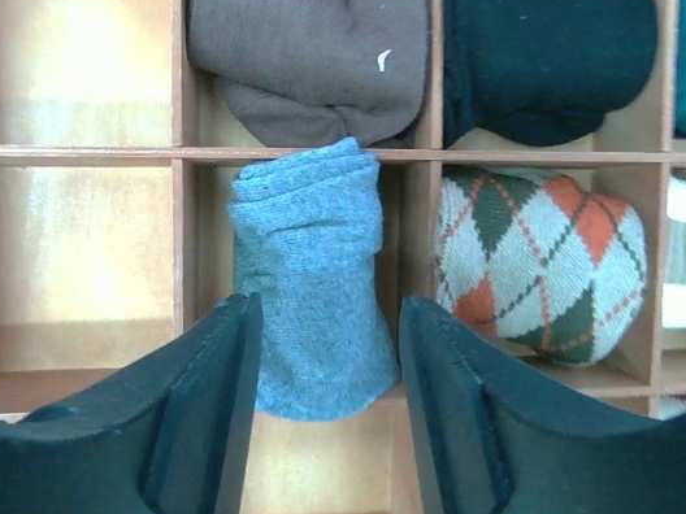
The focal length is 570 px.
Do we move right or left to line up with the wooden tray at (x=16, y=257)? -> With the gripper as reference, the wooden tray at (x=16, y=257) sits to the left.
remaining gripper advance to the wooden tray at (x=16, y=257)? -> To be level with the wooden tray at (x=16, y=257), the gripper must still advance 0.049 m.
